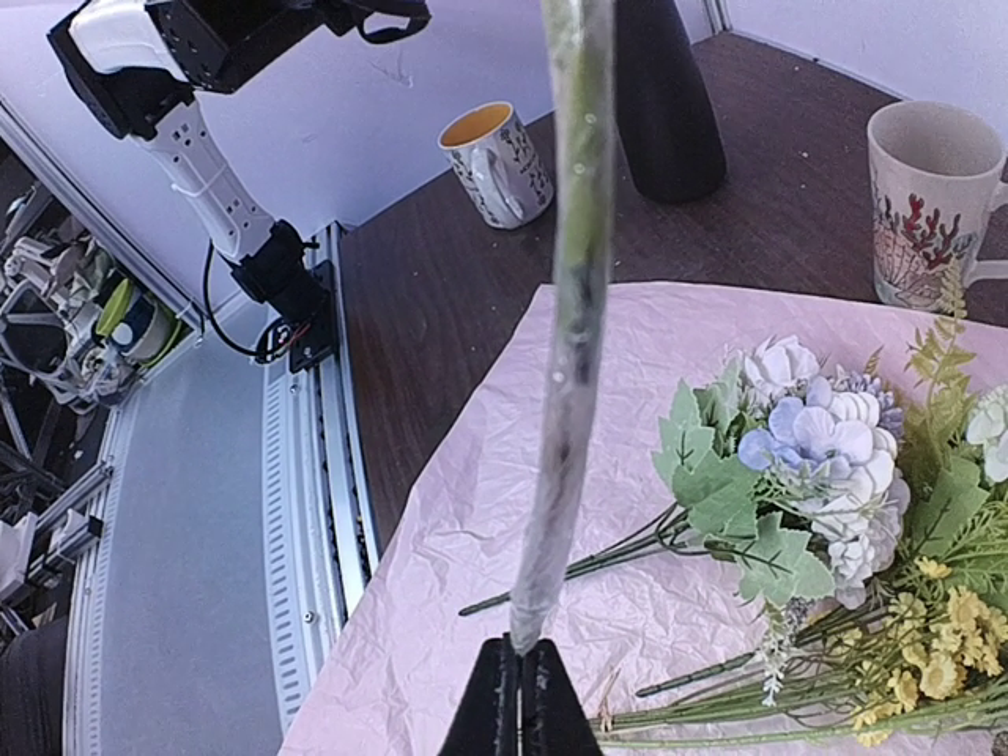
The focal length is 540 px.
estimated width of the mug seen at x=489, y=148:
8 cm
farther from viewpoint the mug seen at x=489, y=148 vs the paper seen at x=655, y=618:
the mug
